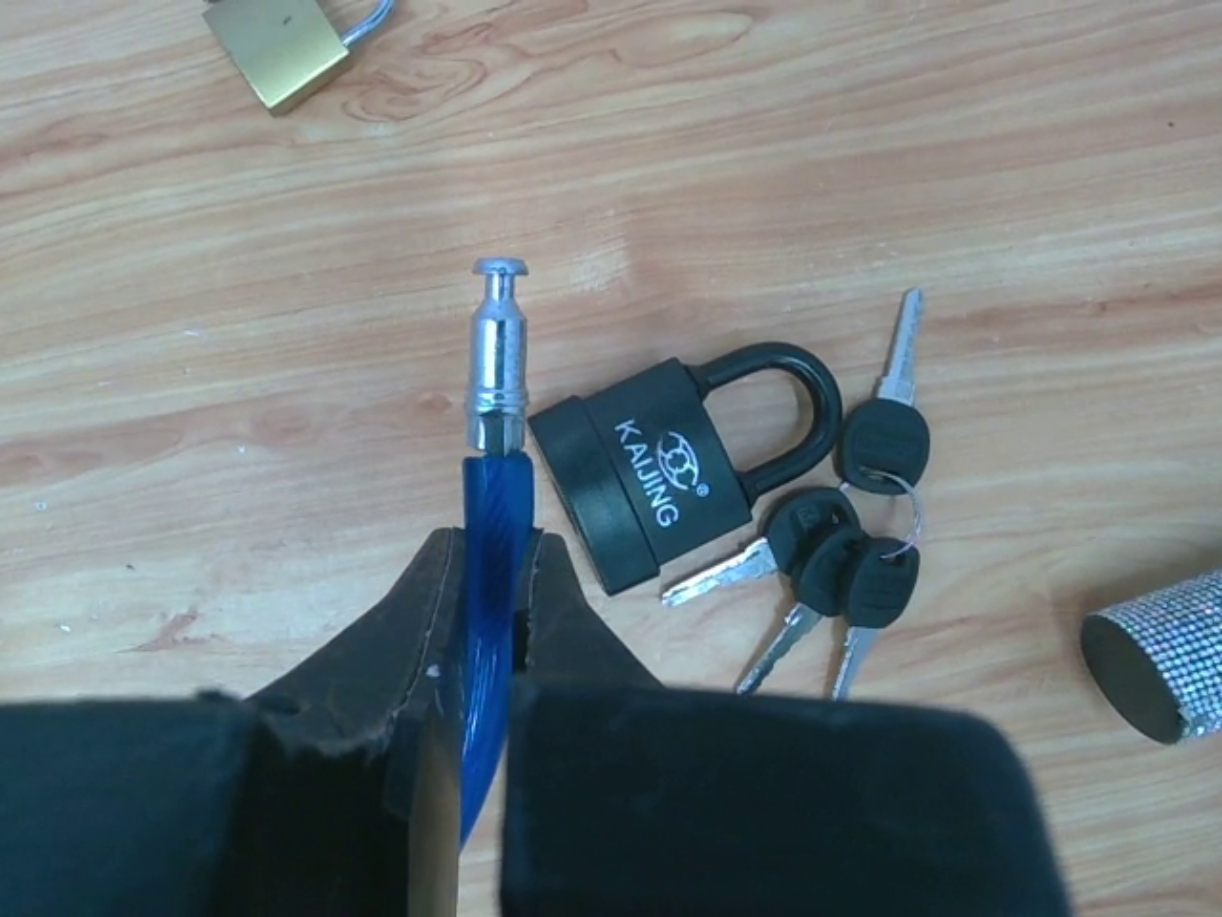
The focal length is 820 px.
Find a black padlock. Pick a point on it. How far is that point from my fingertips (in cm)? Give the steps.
Where the fingertips would meet: at (484, 553), depth ≈ 14.9 cm
Black padlock: at (657, 495), depth ≈ 22.8 cm
Forward = object depth − fingertip depth = 22.8 − 14.9 = 7.9 cm
Right of the fingertips ≈ 4.5 cm
Down from the fingertips ≈ -0.6 cm
Total distance = √(forward² + right² + down²) = √(7.9² + 4.5² + (-0.6)²) = 9.1 cm
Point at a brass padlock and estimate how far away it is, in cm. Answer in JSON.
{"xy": [279, 39], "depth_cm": 24.8}
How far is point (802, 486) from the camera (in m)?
0.253
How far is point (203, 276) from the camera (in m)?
0.261
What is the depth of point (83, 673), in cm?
26.3
